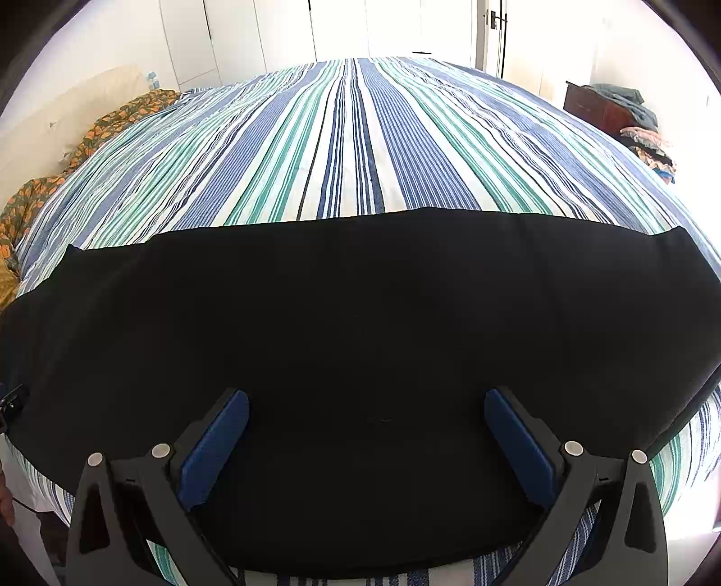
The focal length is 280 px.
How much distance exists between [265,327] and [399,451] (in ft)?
0.263

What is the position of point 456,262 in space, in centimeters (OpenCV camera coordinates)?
(4.7, -2.5, 13.6)

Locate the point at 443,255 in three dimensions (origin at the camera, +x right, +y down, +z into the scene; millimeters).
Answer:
(40, -28, 138)

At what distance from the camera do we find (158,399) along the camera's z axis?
104 mm

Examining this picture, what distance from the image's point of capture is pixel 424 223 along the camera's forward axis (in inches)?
5.97

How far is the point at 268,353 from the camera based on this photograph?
0.118 m

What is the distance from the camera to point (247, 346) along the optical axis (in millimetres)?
120

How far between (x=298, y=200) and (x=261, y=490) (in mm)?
190

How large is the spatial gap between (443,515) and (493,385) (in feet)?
0.186

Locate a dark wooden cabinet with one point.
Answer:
(595, 108)

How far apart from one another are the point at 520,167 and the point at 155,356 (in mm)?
320

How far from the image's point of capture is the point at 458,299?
0.411ft

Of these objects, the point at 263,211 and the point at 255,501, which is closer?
the point at 255,501

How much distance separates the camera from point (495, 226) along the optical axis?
15.0 cm

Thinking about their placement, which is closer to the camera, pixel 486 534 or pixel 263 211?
pixel 486 534

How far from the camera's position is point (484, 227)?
149 millimetres

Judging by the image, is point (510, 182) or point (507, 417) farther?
point (510, 182)

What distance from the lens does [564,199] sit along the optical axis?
0.583 feet
